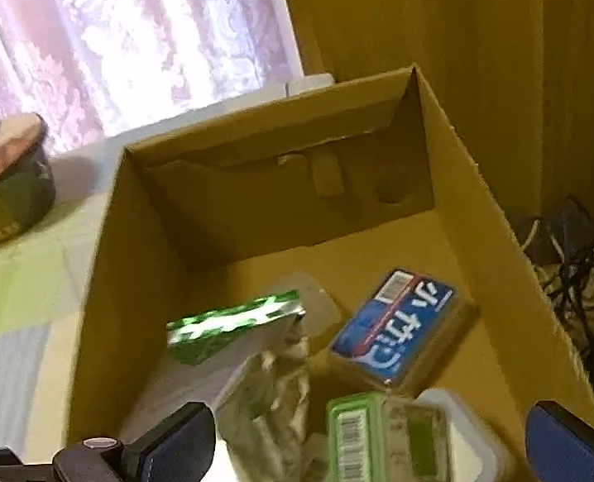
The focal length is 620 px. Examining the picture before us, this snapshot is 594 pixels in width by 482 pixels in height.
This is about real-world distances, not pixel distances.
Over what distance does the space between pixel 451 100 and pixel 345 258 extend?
0.37 metres

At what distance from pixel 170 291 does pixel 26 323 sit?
16.8cm

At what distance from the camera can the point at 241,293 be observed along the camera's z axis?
1.534ft

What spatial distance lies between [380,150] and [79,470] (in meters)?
0.38

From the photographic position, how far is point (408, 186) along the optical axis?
46.0 centimetres

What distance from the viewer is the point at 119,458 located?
0.10 meters

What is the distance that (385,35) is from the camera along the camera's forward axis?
0.68 m

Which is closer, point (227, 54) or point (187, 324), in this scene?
point (187, 324)

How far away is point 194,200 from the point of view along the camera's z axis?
44.7cm

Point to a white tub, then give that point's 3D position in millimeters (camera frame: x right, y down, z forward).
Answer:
(477, 450), at (83, 99, 269)

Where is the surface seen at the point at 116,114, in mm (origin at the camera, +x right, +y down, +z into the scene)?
(-498, -344, 1620)

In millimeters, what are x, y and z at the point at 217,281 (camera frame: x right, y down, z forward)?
(-62, 31, 481)

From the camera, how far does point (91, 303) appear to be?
0.31 meters

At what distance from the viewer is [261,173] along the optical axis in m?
0.44

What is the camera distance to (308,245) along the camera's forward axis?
48.4 centimetres

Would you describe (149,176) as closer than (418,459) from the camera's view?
No

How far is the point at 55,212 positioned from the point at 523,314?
19.91 inches

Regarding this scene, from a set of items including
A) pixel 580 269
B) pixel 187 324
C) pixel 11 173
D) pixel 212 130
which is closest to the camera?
pixel 187 324
